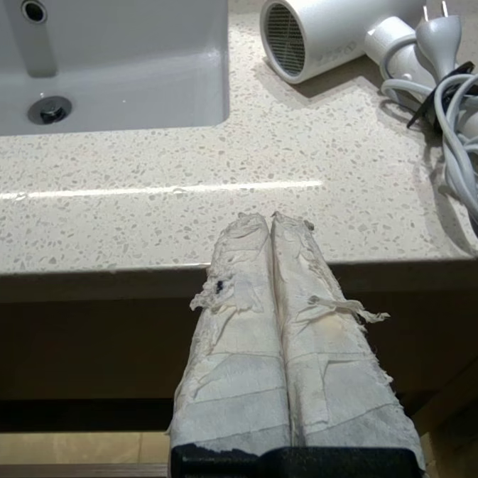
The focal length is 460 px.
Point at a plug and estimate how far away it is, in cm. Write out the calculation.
Position in the image: (440, 29)
Edge pixels: (416, 42), (459, 42)
Apparent span = 459 - 416 = 43 px
Physical span ≈ 2.9 cm
Distance from the camera = focal length * physical span / apparent span = 460 * 2.9 / 43 = 31.0 cm
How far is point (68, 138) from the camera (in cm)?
36.4
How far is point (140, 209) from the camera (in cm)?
32.0
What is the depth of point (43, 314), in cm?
38.4
